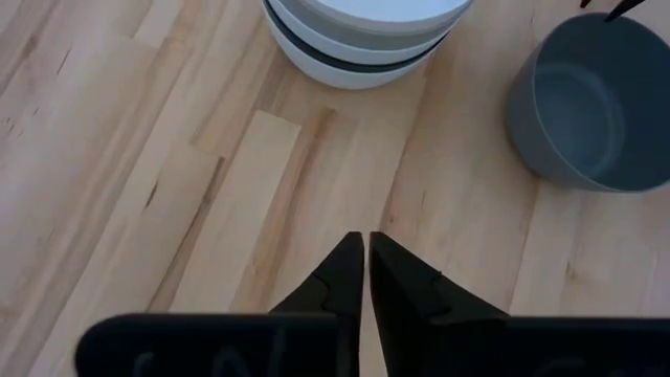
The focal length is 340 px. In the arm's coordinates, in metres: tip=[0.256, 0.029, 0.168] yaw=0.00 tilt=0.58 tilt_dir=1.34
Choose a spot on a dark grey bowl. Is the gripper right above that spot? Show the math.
Dark grey bowl: pixel (589, 104)
Where the gripper would land: (319, 261)
Gap right in the picture: about 0.278 m
Gap up in the picture: about 0.158 m
Picture right, in the arm's axes = (cos(yaw), sin(yaw)) = (cos(0.00), sin(0.00)) = (1.000, 0.000)
Picture up, in the arm's axes = (-sin(yaw), cos(yaw)) = (0.000, 1.000)
Move = gap right * picture right + gap up * picture up = 0.278 * (1.000, 0.000) + 0.158 * (0.000, 1.000) = (0.278, 0.158) m
New position = tip + move = (0.256, 0.029) + (0.278, 0.158) = (0.534, 0.187) m
Length of the move = sqrt(0.278^2 + 0.158^2) = 0.320 m
Lined up (within 0.02 m)? 0.320 >= 0.02, so no
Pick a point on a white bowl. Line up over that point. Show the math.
White bowl: pixel (345, 74)
Where the gripper would land: (319, 261)
Gap right in the picture: about 0.013 m
Gap up in the picture: about 0.136 m
Picture right, in the arm's axes = (cos(yaw), sin(yaw)) = (cos(0.00), sin(0.00)) = (1.000, 0.000)
Picture up, in the arm's axes = (-sin(yaw), cos(yaw)) = (0.000, 1.000)
Move = gap right * picture right + gap up * picture up = 0.013 * (1.000, 0.000) + 0.136 * (0.000, 1.000) = (0.013, 0.136) m
New position = tip + move = (0.256, 0.029) + (0.013, 0.136) = (0.269, 0.165) m
Length of the move = sqrt(0.013^2 + 0.136^2) = 0.137 m
Lined up before the move (within 0.02 m)? 0.137 >= 0.02, so no
